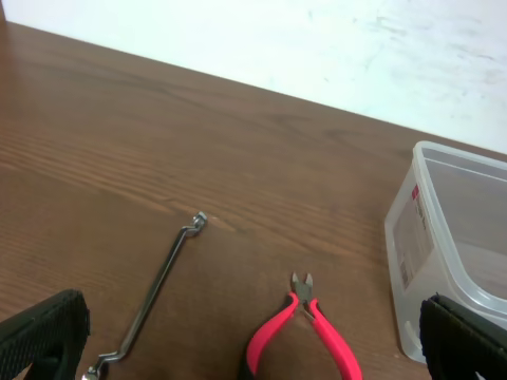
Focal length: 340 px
The axial distance from the jaws to the thin metal wrench located at (188, 231) is 19.5 cm.
In the left-right direction, the thin metal wrench located at (188, 231) is displaced from the claw by 6.1 cm to the left.
